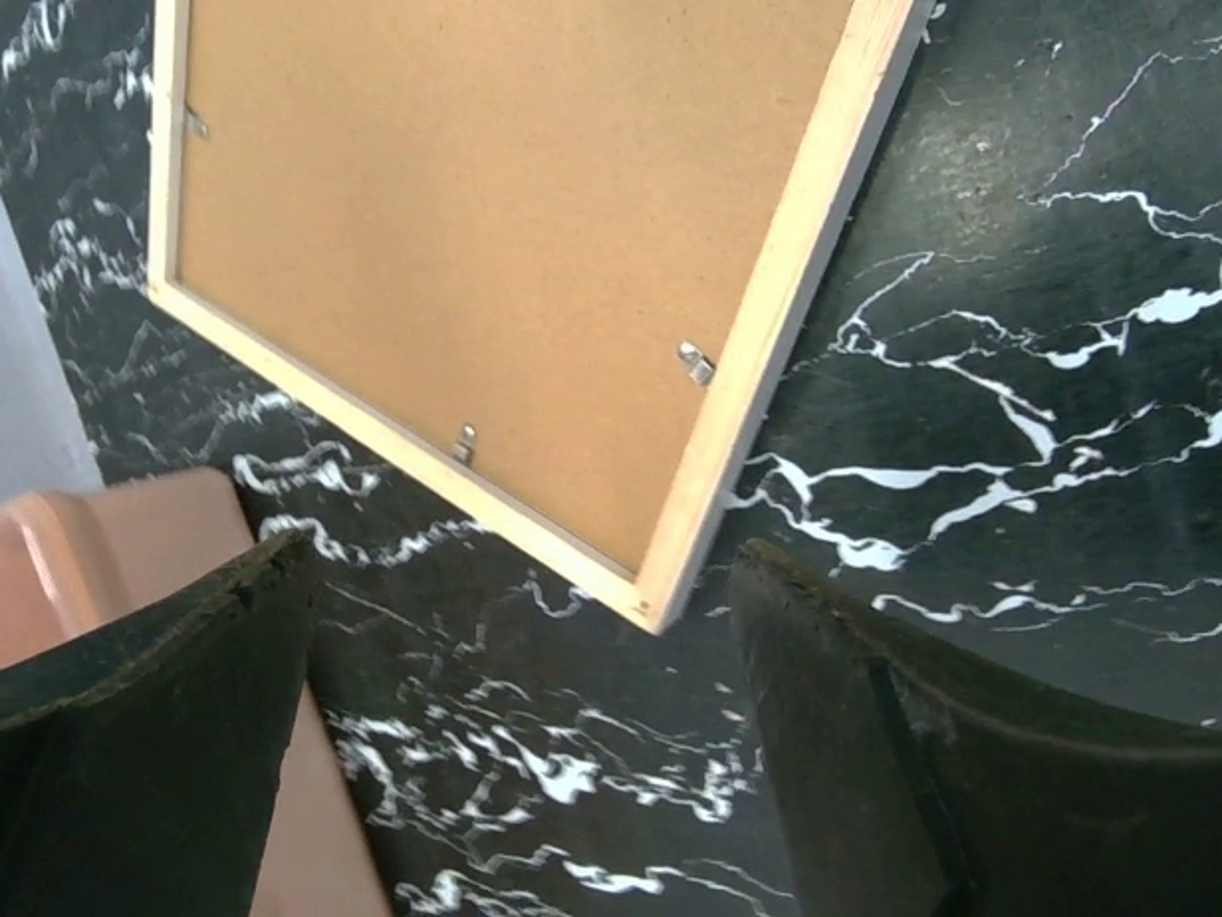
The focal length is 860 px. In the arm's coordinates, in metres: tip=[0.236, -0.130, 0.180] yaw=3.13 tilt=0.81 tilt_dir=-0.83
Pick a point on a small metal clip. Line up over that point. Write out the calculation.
Small metal clip: at (695, 360)
Spot straight below the gripper: (825, 373)
Offset right in the picture ≈ -0.042 m
Offset up in the picture ≈ 0.001 m
Picture right, in the arm's axes = (cos(yaw), sin(yaw)) = (cos(3.13), sin(3.13)) = (-1.000, 0.012)
Picture up, in the arm's axes = (-sin(yaw), cos(yaw)) = (-0.012, -1.000)
Move = offset right × picture right + offset up × picture up = -0.042 × (-1.000, 0.012) + 0.001 × (-0.012, -1.000) = (0.042, -0.002) m
Target = tip + move = (0.236, -0.130) + (0.042, -0.002) = (0.278, -0.132) m
Distance to move = √(0.042² + (-0.002)²) = 0.042 m
Lined up already (within 0.02 m)? 0.042 ≥ 0.02, so no
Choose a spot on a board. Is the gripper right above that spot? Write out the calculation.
Board: at (500, 193)
Spot straight below the gripper: (825, 373)
Offset right in the picture ≈ -0.128 m
Offset up in the picture ≈ 0.053 m
Picture right, in the arm's axes = (cos(yaw), sin(yaw)) = (cos(3.13), sin(3.13)) = (-1.000, 0.012)
Picture up, in the arm's axes = (-sin(yaw), cos(yaw)) = (-0.012, -1.000)
Move = offset right × picture right + offset up × picture up = -0.128 × (-1.000, 0.012) + 0.053 × (-0.012, -1.000) = (0.127, -0.055) m
Target = tip + move = (0.236, -0.130) + (0.127, -0.055) = (0.363, -0.185) m
Distance to move = √(0.127² + (-0.055)²) = 0.138 m
Lined up (within 0.02 m)? 0.138 ≥ 0.02, so no
